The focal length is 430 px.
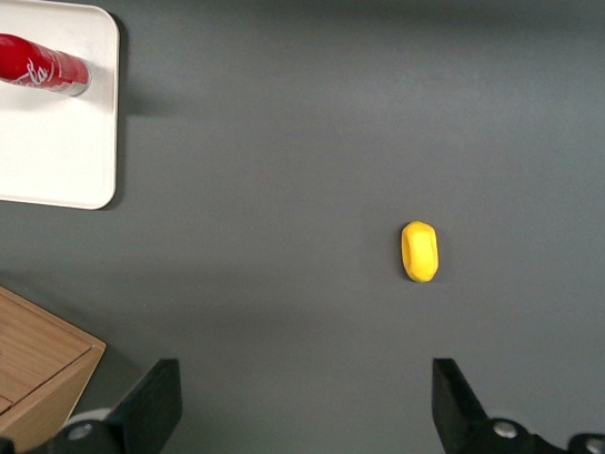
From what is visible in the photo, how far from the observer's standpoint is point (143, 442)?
0.384 ft

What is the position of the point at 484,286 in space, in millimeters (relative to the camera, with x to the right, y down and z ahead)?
(258, 85, 591)

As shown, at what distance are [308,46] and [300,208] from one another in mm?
215

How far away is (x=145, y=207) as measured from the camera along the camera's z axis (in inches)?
23.96

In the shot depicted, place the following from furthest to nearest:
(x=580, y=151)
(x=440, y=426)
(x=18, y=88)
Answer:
(x=18, y=88), (x=580, y=151), (x=440, y=426)

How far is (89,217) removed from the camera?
2.025 feet

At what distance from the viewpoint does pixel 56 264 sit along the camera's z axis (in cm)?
63.2

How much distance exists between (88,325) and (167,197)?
228mm

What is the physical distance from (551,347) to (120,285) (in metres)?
0.63

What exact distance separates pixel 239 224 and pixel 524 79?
0.43 metres

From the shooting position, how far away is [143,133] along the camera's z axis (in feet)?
1.94

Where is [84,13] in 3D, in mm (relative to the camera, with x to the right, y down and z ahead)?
(-286, -281, 571)

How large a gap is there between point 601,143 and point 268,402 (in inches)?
23.45

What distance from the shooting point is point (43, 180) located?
24.09 inches

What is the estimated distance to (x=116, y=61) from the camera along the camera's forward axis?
0.58 m

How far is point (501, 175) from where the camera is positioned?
1.855ft

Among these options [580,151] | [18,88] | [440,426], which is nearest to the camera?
[440,426]

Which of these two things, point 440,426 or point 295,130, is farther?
point 295,130

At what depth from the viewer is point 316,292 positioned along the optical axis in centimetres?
61.0

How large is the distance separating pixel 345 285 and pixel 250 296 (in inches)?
5.39

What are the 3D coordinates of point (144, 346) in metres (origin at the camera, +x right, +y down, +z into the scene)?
(-0.230, 0.176, 0.643)

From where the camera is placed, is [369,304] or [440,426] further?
[369,304]

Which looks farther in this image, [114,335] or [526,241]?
[114,335]
